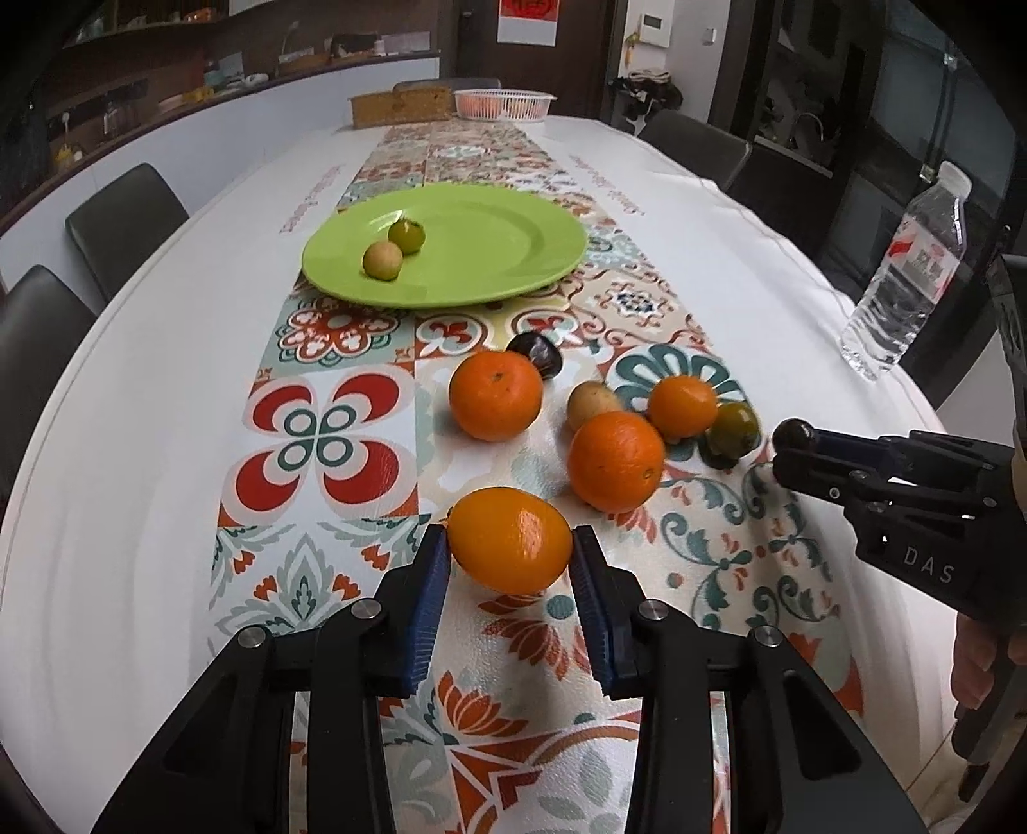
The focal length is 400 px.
### Is the small orange at pixel x=508, y=537 or the wicker box at pixel x=425, y=102 the nearer one?
The small orange.

### How wide does the hand have to open to take the small orange at pixel x=508, y=537? Report lengths in centimetres. Roughly is fine.
About 4 centimetres.

### Which has the larger distance to the camera, the pale basket at pixel x=479, y=105 or the patterned table runner at pixel x=354, y=455?
The pale basket.

### Quick one: depth of the tan fruit at pixel x=590, y=401? Report lengths in centimetres. Roughly is fine.
About 17 centimetres.

